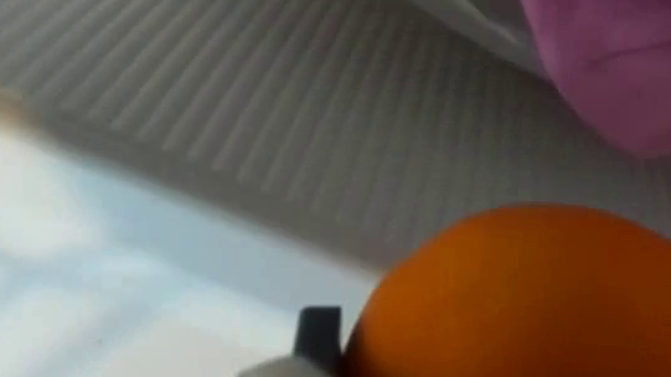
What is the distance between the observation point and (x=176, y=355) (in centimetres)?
23.5

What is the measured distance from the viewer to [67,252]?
22.2 centimetres

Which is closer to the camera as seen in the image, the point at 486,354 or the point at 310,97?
the point at 486,354

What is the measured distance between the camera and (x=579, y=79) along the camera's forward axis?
0.217m

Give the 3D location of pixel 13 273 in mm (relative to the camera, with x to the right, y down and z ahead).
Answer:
(-80, 21, 231)

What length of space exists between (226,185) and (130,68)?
0.152 ft

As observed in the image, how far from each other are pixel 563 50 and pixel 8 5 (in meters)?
0.140

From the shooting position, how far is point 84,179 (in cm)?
20.8

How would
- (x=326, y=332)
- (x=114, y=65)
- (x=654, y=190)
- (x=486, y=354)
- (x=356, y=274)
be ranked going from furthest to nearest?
(x=654, y=190)
(x=114, y=65)
(x=356, y=274)
(x=326, y=332)
(x=486, y=354)

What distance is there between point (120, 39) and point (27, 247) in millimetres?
59

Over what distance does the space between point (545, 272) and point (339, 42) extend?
0.168 m

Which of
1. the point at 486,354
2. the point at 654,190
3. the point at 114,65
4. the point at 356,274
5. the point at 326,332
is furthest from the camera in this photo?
the point at 654,190

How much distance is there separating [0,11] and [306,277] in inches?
4.09

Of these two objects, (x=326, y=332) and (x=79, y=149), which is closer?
(x=326, y=332)

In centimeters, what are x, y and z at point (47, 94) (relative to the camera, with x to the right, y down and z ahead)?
(-6.5, -2.1, 21.1)

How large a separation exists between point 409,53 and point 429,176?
73 millimetres

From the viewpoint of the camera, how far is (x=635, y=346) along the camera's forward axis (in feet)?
0.389

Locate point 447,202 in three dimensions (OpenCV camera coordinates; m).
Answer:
(0.028, 0.004, 0.226)

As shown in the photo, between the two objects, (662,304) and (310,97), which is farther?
(310,97)

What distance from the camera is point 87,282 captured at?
227mm

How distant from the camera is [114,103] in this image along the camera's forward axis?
21.6 centimetres

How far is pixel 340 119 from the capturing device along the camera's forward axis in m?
0.241

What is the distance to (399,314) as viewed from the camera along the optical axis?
0.131m
